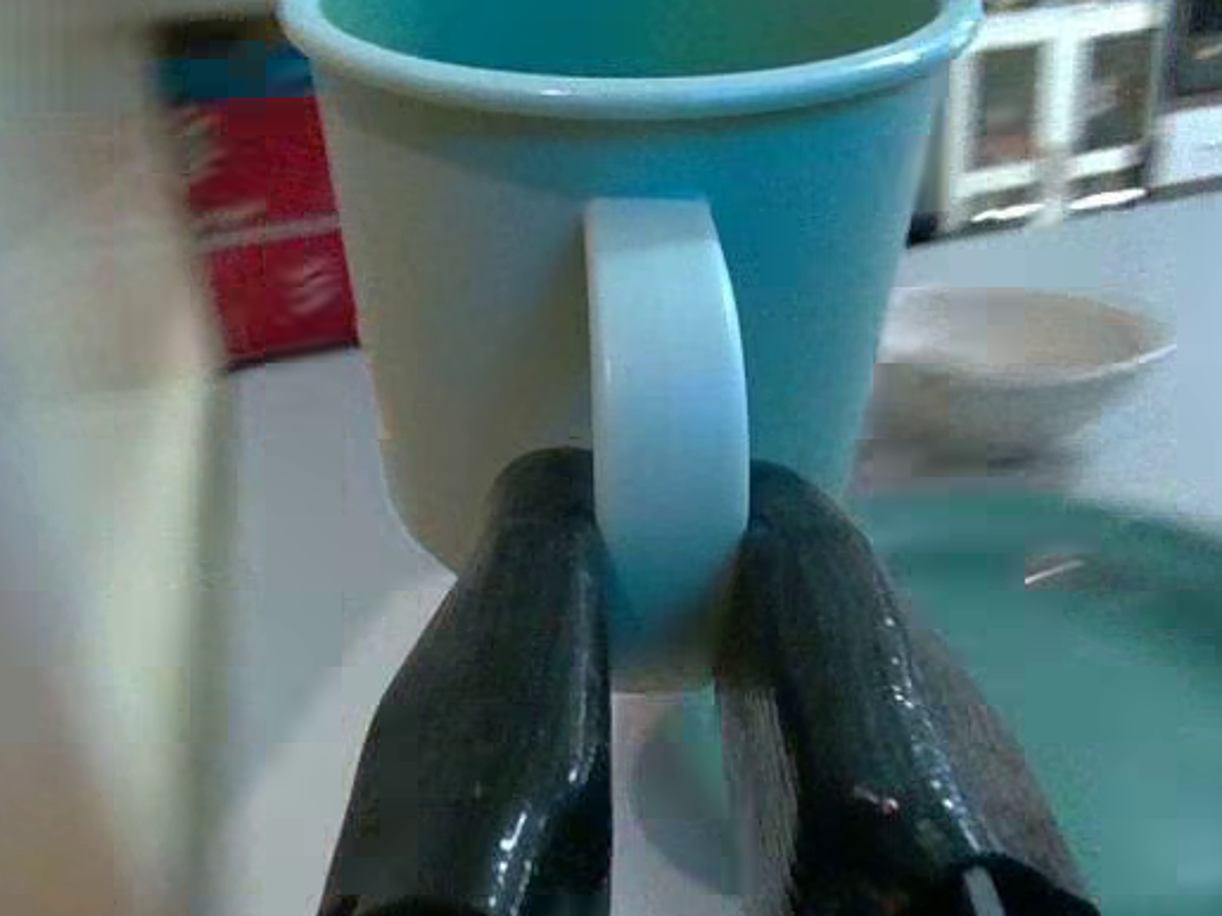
Query: Do you see a handle anywhere?
Result: Yes
